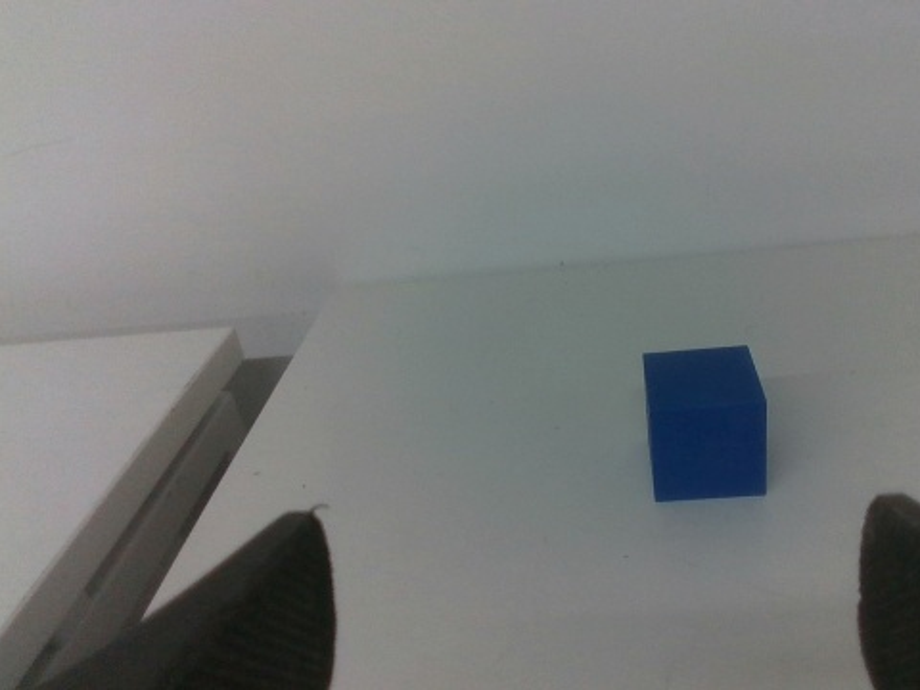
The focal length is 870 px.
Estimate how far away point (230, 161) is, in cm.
60.4
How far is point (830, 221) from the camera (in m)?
0.617
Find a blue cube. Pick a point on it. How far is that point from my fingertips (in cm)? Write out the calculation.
Where the fingertips would meet: at (604, 557), depth ≈ 11.9 cm
Blue cube: at (702, 382), depth ≈ 38.4 cm
Ahead = object depth - fingertip depth = 38.4 - 11.9 = 26.5 cm
Right of the fingertips ≈ 5.2 cm
Down from the fingertips ≈ -1.4 cm
Total distance = √(ahead² + right² + down²) = √(26.5² + 5.2² + (-1.4)²) = 27.0 cm
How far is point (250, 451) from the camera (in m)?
0.477
